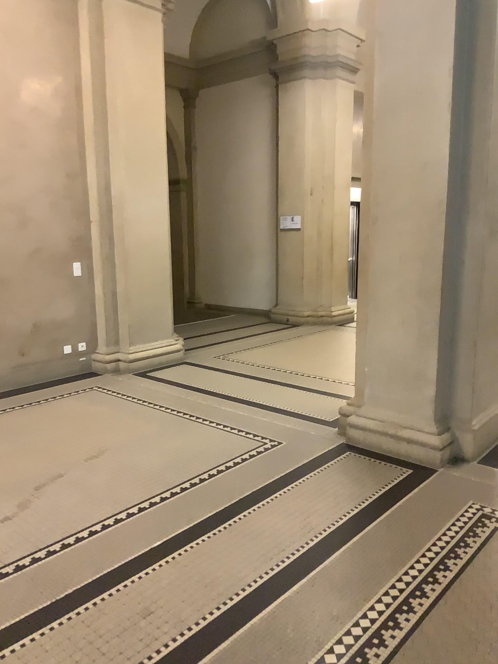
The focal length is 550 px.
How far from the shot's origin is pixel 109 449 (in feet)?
13.0

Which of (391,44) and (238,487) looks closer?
(238,487)

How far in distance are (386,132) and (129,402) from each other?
3.10 m

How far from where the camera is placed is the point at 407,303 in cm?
373

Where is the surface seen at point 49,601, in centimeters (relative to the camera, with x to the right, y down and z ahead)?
(-84, 117, 232)

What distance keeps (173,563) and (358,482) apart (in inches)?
51.1

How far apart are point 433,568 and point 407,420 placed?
4.62ft

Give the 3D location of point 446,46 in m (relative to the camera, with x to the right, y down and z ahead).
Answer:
(1.20, -1.68, 3.32)

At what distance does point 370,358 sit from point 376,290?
1.59 ft

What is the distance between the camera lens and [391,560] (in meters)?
2.58

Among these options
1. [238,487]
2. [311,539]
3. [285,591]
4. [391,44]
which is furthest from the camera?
[391,44]

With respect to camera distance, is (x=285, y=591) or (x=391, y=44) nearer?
(x=285, y=591)

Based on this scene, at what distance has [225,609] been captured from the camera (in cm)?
225

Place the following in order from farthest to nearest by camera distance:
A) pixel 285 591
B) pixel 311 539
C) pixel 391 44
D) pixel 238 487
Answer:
1. pixel 391 44
2. pixel 238 487
3. pixel 311 539
4. pixel 285 591

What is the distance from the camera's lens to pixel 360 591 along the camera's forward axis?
2.37 meters

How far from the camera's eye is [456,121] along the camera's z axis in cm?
348

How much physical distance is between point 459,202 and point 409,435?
1.60 m

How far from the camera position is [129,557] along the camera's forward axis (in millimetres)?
2643

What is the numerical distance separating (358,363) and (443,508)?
1.22 metres

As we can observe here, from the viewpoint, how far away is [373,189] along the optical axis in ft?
12.4

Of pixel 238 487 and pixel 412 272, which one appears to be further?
pixel 412 272

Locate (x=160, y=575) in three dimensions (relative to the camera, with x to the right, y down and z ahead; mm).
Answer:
(-396, 1143, 2500)

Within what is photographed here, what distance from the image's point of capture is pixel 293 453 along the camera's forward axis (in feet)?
12.7
